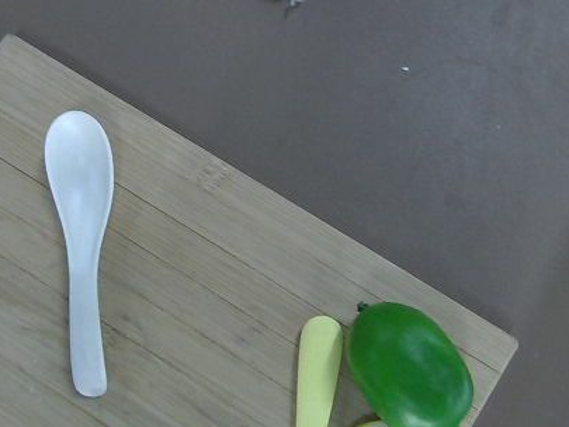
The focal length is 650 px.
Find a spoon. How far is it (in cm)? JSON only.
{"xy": [80, 245], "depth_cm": 33.9}
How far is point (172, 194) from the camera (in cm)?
35.5
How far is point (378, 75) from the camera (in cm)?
37.3
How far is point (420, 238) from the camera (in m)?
0.363
